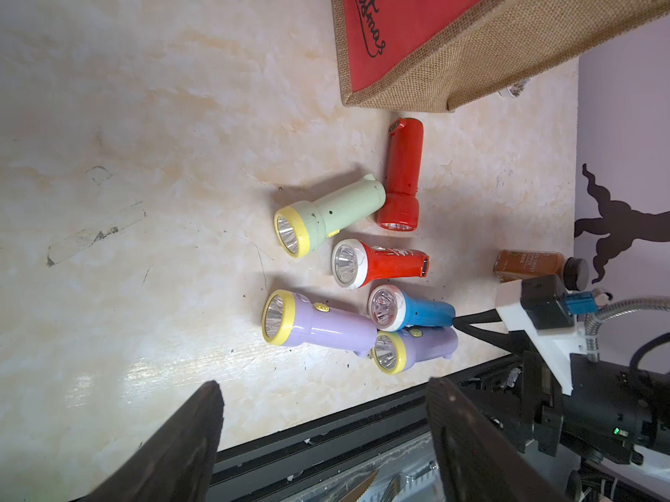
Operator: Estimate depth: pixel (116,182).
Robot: 20.3 centimetres
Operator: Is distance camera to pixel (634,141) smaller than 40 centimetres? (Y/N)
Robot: N
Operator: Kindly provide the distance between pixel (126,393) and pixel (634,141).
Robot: 95.2 centimetres
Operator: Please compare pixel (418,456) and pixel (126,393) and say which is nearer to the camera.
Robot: Pixel (126,393)
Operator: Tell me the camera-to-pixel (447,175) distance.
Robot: 40.4 centimetres
